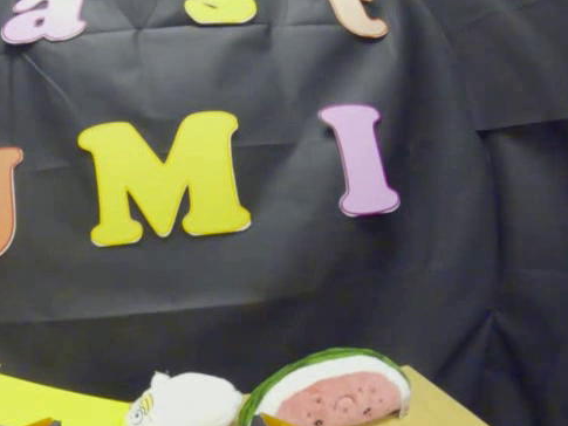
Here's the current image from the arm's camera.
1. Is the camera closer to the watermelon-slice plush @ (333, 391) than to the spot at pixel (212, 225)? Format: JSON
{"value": true}
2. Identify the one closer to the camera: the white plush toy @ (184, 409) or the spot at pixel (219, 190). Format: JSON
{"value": "white plush toy @ (184, 409)"}
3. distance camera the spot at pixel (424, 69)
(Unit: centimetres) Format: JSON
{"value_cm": 96}
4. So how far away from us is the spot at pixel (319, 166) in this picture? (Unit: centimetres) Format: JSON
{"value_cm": 86}
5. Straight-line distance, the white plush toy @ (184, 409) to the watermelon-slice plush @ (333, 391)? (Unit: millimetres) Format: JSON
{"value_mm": 231}
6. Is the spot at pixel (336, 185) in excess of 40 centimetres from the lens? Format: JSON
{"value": true}
